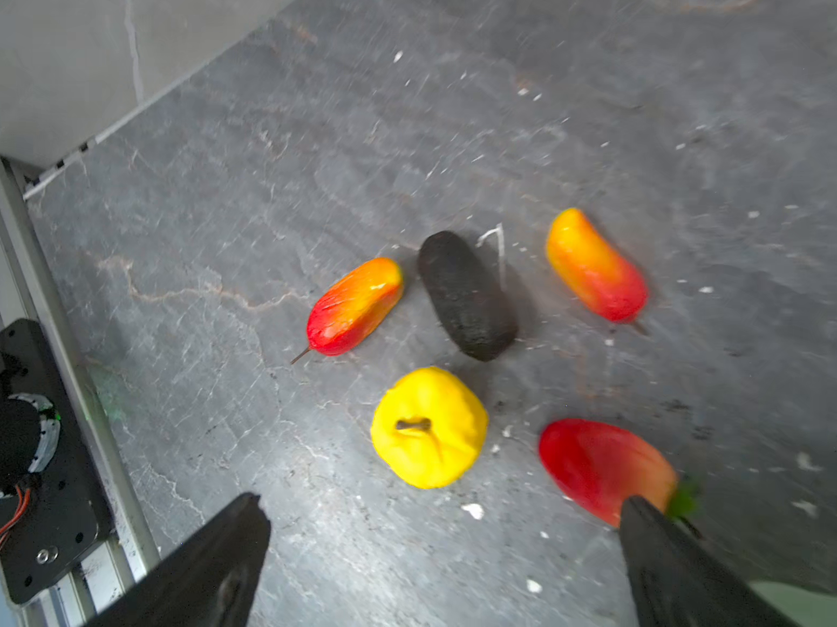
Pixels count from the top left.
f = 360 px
1. If the items were listed from top to bottom as they appear in the image, would the yellow round fruit located at [430, 423] come before the dark oval fruit located at [470, 302]? Answer in JSON.
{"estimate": "no"}
2. If y counts upward from the bottom of the image, does min(y of the dark oval fruit located at [470, 302], y of the yellow round fruit located at [430, 423]) equal the y of the dark oval fruit located at [470, 302]? Answer in JSON.
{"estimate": "no"}
